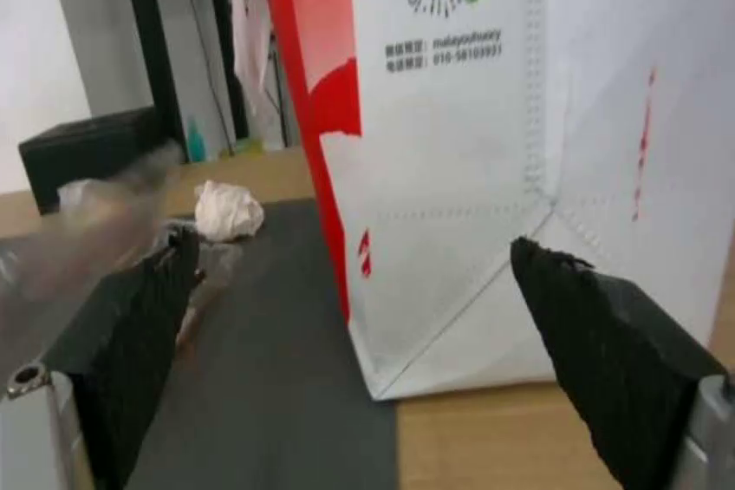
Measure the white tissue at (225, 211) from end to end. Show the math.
Real size ≈ 8.3 cm
Opposite edges: (195, 211), (263, 211)
Apparent size = 263 - 195 = 68 px
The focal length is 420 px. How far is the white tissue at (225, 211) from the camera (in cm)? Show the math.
Distance = focal length × real size / apparent size = 420 × 8.3 / 68 = 51.3 cm
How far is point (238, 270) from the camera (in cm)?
46.7
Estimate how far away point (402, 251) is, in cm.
25.4
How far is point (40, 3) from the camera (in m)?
0.769
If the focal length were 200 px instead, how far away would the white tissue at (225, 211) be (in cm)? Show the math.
Distance = focal length × real size / apparent size = 200 × 8.3 / 68 = 24.4 cm
